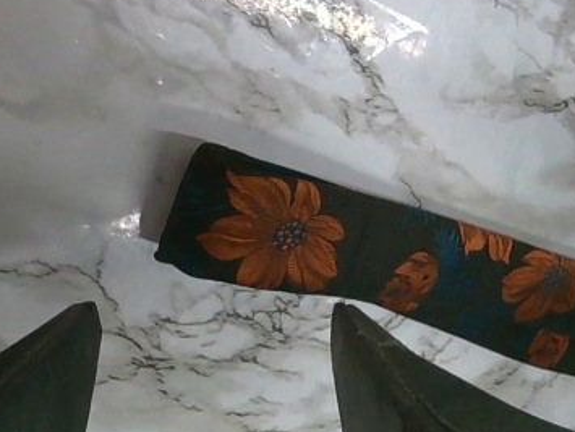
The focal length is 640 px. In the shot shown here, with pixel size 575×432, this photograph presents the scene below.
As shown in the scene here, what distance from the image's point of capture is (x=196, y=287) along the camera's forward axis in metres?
0.193

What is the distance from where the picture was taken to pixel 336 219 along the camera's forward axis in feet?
0.670

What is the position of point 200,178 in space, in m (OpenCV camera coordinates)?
(-0.025, -0.010, 0.179)

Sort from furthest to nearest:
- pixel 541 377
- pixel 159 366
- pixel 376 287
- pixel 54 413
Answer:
pixel 541 377 > pixel 376 287 > pixel 159 366 > pixel 54 413

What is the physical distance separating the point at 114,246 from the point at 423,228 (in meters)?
0.105

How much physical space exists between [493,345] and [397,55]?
132mm

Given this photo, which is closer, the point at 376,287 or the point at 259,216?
the point at 259,216

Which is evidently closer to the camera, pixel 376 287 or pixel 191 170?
pixel 191 170

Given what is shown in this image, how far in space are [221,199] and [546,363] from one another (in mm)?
181

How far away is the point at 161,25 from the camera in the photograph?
16.1 cm

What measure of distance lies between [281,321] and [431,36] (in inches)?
4.02

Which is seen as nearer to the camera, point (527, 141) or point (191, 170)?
point (191, 170)

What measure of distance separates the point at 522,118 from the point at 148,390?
15.8 centimetres

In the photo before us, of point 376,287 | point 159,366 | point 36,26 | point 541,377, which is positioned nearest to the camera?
point 36,26

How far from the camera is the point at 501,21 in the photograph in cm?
21.0

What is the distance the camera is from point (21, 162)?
15.7 centimetres

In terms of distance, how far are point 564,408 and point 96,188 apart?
252 mm

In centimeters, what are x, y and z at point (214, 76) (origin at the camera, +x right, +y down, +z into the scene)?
(-2.0, -3.8, 17.3)

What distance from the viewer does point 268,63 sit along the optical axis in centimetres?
17.9

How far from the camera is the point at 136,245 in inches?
7.07

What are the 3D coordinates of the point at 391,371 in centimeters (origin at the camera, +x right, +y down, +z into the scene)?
(1.6, 2.5, 10.2)

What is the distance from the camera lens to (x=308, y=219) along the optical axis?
0.199 meters

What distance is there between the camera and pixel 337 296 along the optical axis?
0.715ft
